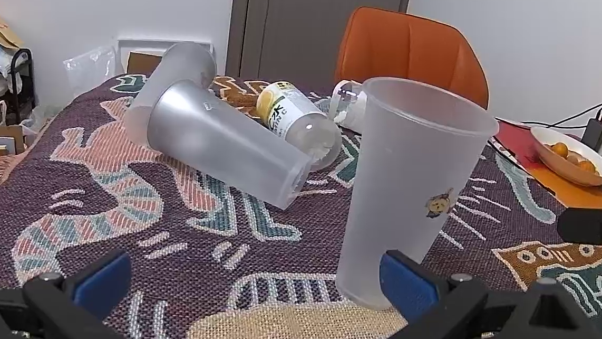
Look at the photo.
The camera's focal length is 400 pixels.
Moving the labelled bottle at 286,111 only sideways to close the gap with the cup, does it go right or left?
Left
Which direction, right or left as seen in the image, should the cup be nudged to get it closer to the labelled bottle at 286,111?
Right
